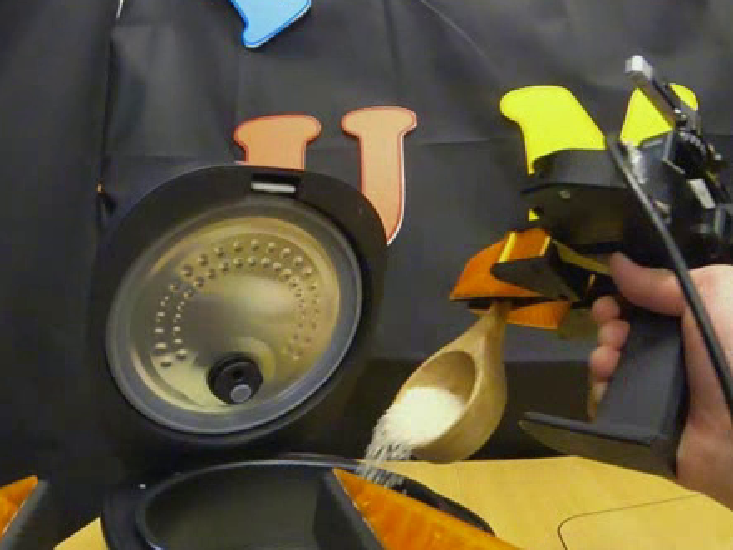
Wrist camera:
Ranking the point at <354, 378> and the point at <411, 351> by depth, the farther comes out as the point at <411, 351>.
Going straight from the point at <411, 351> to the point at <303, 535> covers 43.5cm.
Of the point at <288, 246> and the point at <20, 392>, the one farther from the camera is the point at <20, 392>.
